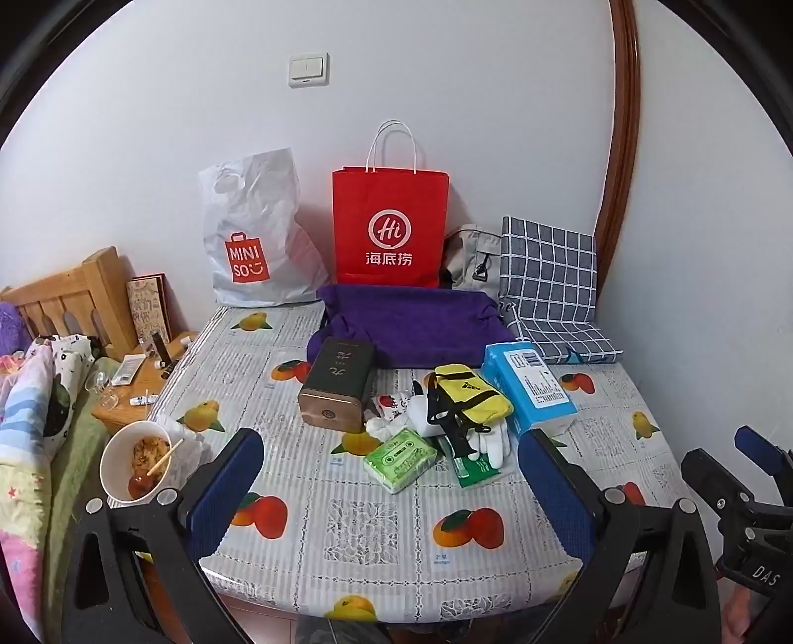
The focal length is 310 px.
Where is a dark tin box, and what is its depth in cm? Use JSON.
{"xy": [339, 384], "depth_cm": 37.6}
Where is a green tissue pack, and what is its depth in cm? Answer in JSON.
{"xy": [399, 458], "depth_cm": 33.2}
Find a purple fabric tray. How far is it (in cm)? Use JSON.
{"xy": [416, 321], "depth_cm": 59.8}
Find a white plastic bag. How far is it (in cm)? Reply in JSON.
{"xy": [254, 232], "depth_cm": 48.2}
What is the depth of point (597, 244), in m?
0.695
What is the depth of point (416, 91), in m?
0.498
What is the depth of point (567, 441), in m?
0.387
